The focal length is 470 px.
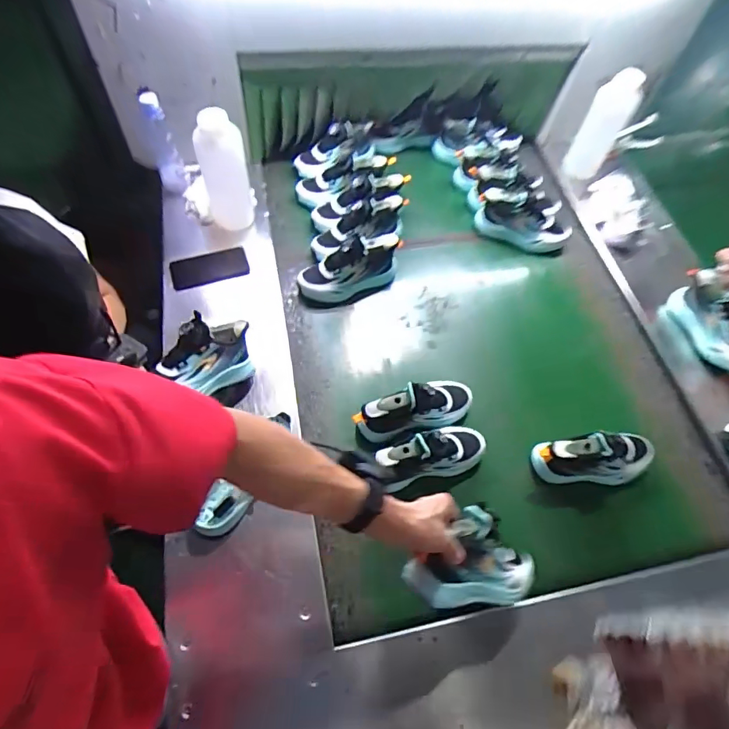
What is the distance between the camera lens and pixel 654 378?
1.020m

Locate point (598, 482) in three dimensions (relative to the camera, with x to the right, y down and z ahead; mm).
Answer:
(434, 218, 865)

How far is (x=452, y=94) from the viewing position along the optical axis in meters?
1.169

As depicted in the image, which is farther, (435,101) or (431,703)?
(435,101)

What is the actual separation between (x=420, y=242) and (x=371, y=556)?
742 millimetres

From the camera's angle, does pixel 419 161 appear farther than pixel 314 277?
Yes

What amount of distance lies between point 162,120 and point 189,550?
2.821 ft

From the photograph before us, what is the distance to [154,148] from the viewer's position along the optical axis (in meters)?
1.061

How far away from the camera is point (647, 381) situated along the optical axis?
1.019 metres

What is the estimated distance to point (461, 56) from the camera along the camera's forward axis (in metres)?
1.055

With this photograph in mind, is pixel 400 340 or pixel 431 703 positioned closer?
pixel 431 703

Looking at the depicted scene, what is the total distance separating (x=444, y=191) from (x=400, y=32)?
40.7cm

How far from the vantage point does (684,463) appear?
36.95 inches

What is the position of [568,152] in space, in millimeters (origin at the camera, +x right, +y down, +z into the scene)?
(573, -596, 1310)

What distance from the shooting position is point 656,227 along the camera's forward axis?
118.9 cm

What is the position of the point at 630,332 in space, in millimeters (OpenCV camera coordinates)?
(612, -74, 1071)

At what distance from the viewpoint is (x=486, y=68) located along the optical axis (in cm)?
110.4

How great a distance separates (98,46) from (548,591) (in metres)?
1.370

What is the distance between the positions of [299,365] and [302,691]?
0.548 m

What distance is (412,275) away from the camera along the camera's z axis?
46.71 inches

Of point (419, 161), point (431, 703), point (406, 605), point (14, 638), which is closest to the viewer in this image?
point (14, 638)

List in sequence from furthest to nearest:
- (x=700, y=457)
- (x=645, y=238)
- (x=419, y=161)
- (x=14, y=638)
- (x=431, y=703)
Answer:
1. (x=419, y=161)
2. (x=645, y=238)
3. (x=700, y=457)
4. (x=431, y=703)
5. (x=14, y=638)

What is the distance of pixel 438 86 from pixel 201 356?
0.880 m
